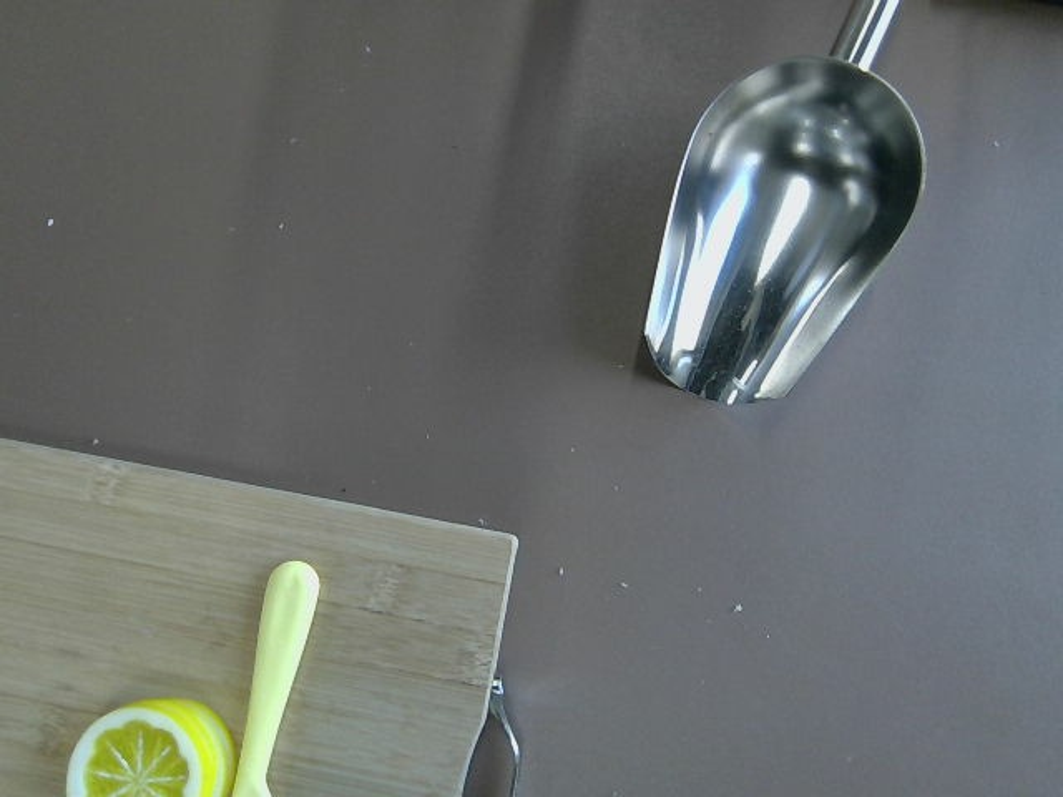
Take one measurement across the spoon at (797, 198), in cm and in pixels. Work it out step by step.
Real size ≈ 9.5 cm
Edges: (693, 133), (886, 254)
Size in the image = √((886 - 693)² + (254 - 133)²) = 228 px
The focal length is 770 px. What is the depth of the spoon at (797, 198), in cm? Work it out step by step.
Distance = focal length × real size / size in the image = 770 × 9.5 / 228 = 32.1 cm
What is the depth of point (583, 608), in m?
0.345
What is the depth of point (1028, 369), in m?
0.345
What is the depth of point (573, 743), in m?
0.340
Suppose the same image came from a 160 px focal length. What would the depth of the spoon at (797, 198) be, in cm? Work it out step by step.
Distance = focal length × real size / size in the image = 160 × 9.5 / 228 = 6.7 cm
